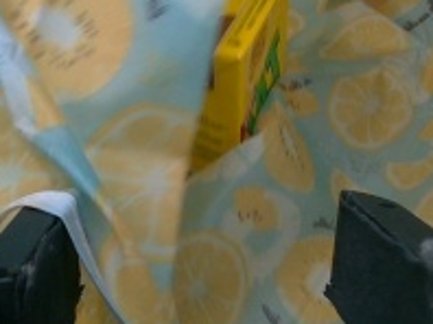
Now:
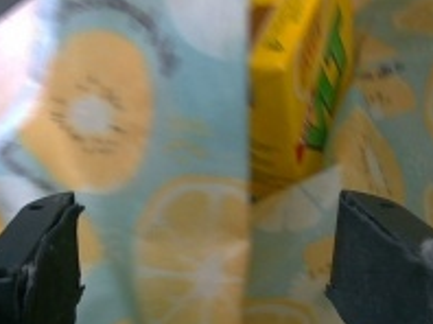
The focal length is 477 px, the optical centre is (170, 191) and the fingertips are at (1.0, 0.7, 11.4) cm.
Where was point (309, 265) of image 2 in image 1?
[238, 207]
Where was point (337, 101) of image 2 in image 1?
[265, 100]
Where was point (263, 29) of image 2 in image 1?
[227, 30]
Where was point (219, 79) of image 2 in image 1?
[195, 37]
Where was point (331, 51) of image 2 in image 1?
[270, 61]
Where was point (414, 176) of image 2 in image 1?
[322, 162]
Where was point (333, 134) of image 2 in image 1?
[259, 120]
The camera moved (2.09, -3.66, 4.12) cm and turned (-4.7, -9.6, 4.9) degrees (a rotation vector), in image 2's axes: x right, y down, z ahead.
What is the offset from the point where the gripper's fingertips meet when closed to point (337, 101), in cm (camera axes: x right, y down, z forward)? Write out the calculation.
In image 1: (265, 100)
Lens distortion: small
Without the rotation = (265, 100) rotated by (4.7, 9.6, -4.9) degrees = (344, 41)
Disparity in y = 41 - 101 = -60 px
Pixels from centre = 41 - 191 = -150 px
Depth = (focal length × move down - pixels from centre × move ahead) / disparity = (477 × (-3.66) - (-150) × 4.12) / (-60) = (-1745.82 - (-618)) / (-60) = -1127.82 / (-60) = 18.8 cm
Right of the camera = (x - centre x) × depth / focal length = (337 - 170) × 18.8 / 477 = 6.6 cm
Down from the camera = (y - centre y) × depth / focal length = (101 - 191) × 18.8 / 477 = -3.5 cm
Offset = (right, down, depth) - fingertips = (6.6, -3.5, 18.8) - (1.0, 0.7, 11.4) = (5.6, -4.2, 7.4) cm
Between the fingers? no
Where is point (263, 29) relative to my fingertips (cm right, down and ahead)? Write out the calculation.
In image 1: (227, 30)
Lens distortion: small
Without the rotation = (227, 30) rotated by (4.7, 9.6, -4.9) degrees = (297, -29)
Disparity in y = -29 - 29 = -58 px
Pixels from centre = -29 - 191 = -220 px
Depth = (focal length × move down - pixels from centre × move ahead) / disparity = (477 × (-3.66) - (-220) × 4.12) / (-58) = (-1745.82 - (-906.4)) / (-58) = -839.42 / (-58) = 14.5 cm
Right of the camera = (x - centre x) × depth / focal length = (263 - 170) × 14.5 / 477 = 2.8 cm
Down from the camera = (y - centre y) × depth / focal length = (29 - 191) × 14.5 / 477 = -4.9 cm
Offset = (right, down, depth) - fingertips = (2.8, -4.9, 14.5) - (1.0, 0.7, 11.4) = (1.8, -5.6, 3.1) cm
Between the fingers? no
